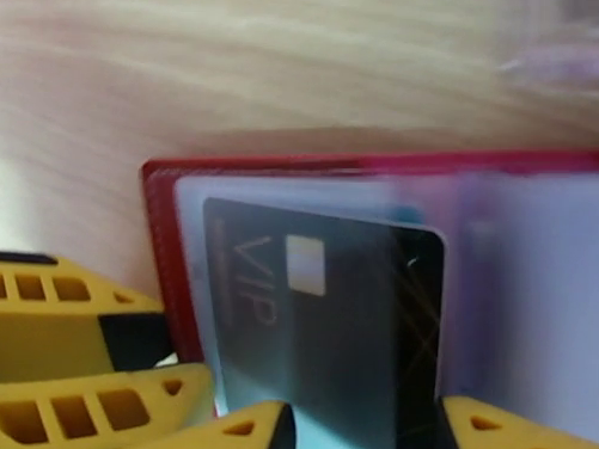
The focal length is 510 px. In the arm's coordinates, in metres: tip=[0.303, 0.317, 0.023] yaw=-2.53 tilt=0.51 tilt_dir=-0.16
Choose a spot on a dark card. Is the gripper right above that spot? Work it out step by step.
Dark card: at (340, 321)
Going straight down, the gripper lands at: (375, 408)
Error right in the picture ≈ -0.008 m
Error up in the picture ≈ 0.019 m
Picture right, in the arm's axes = (cos(yaw), sin(yaw)) = (cos(-2.53), sin(-2.53)) = (-0.819, -0.574)
Picture up, in the arm's axes = (-sin(yaw), cos(yaw)) = (0.574, -0.819)
Move = error right · picture right + error up · picture up = -0.008 · (-0.819, -0.574) + 0.019 · (0.574, -0.819) = (0.017, -0.011) m
Goal = tip + move = (0.303, 0.317) + (0.017, -0.011) = (0.320, 0.306) m
Distance to move = √(0.017² + (-0.011)²) = 0.02025 m
Lined up (within 0.02 m)? 0.02025 ≥ 0.02, so no
